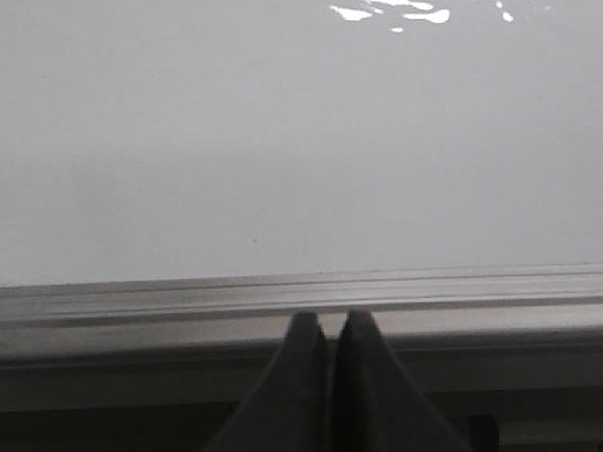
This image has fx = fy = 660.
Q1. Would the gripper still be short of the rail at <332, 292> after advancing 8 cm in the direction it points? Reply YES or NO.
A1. NO

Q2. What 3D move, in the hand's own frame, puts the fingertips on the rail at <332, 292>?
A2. right: 0.1 cm; down: 2.4 cm; forward: 6.3 cm

